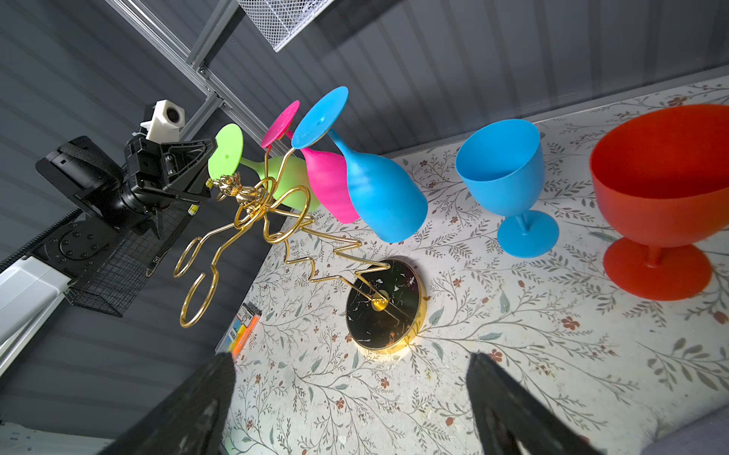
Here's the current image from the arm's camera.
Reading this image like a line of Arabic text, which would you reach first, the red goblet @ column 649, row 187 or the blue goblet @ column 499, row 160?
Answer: The red goblet.
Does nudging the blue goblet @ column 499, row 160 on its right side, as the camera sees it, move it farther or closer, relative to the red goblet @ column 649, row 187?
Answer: Farther.
